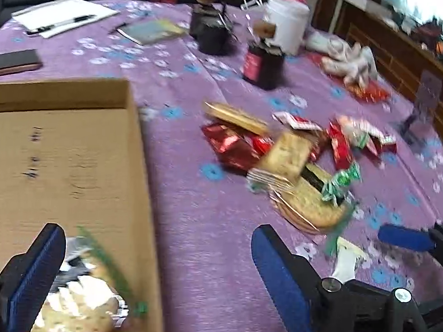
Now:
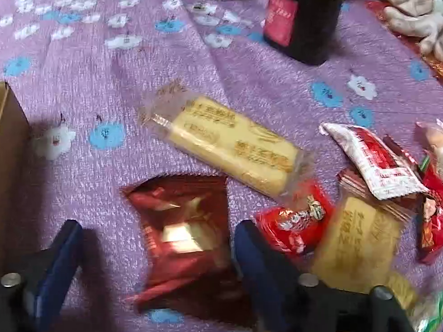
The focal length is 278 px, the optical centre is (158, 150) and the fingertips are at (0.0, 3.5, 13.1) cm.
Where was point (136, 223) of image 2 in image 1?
[204, 141]
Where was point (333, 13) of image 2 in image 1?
[281, 64]
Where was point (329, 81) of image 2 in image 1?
[278, 98]
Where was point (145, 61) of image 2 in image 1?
[184, 84]
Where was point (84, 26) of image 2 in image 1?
[140, 63]
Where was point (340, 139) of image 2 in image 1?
[282, 118]
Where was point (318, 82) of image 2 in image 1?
[272, 98]
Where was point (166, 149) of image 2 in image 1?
[203, 119]
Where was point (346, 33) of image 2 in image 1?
[291, 74]
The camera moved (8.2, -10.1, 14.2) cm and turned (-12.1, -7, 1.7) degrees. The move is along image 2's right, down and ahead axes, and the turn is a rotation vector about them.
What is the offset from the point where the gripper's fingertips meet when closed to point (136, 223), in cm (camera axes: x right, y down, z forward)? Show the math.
Same point in image 1: (204, 141)
Lens distortion: small
With the camera's turn undone = (204, 141) rotated by (12.1, 7, -1.7) degrees = (241, 78)
Parallax in y = 78 - 223 = -145 px
Pixels from centre = 78 - 150 = -72 px
Depth = (focal length · move down - pixels from centre · move ahead) / parallax = (278 · (-10.1) - (-72) · 14.2) / (-145) = (-2807.8 - (-1022.4)) / (-145) = -1785.4 / (-145) = 12.3 cm
Right of the camera = (x - centre x) · depth / focal length = (136 - 158) · 12.3 / 278 = -1.0 cm
Down from the camera = (y - centre y) · depth / focal length = (223 - 150) · 12.3 / 278 = 3.2 cm
Offset = (right, down, depth) - fingertips = (-1.0, 3.2, 12.3) - (0.0, 3.5, 13.1) = (-1.0, -0.3, -0.8) cm
Between the fingers? yes
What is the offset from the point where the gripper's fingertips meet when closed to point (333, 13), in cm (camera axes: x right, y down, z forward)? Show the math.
Same point in image 1: (281, 64)
Lens distortion: too large to triangulate
Estimated depth ≈ 15.0 cm
Right of the camera ≈ 12.4 cm
Down from the camera ≈ -9.7 cm
Offset = (right, down, depth) - fingertips = (12.4, -9.7, 15.0) - (0.0, 3.5, 13.1) = (12.4, -13.2, 1.9) cm
Between the fingers? no
